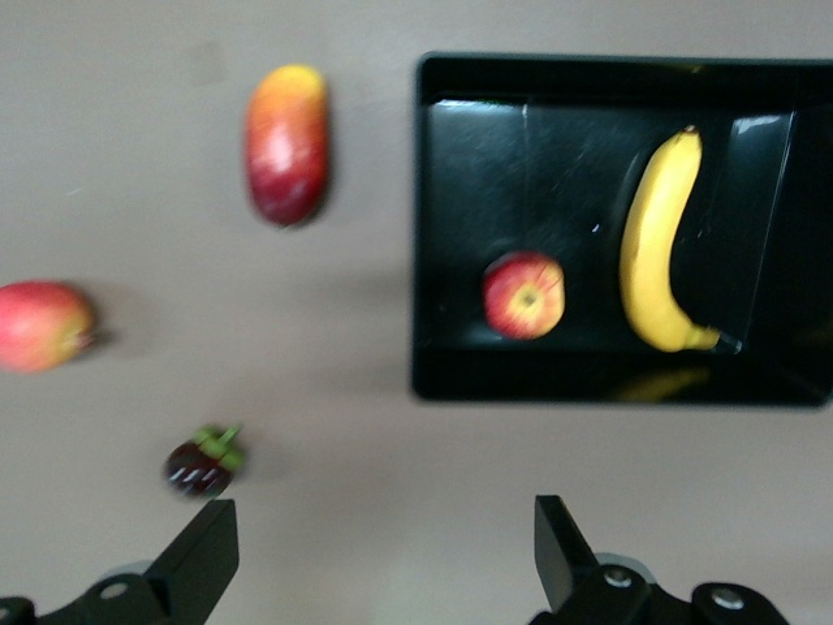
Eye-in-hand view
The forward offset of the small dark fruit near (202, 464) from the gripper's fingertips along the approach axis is 11.0 in.
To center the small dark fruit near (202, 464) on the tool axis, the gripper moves 7.3 in left and 3.7 in down.
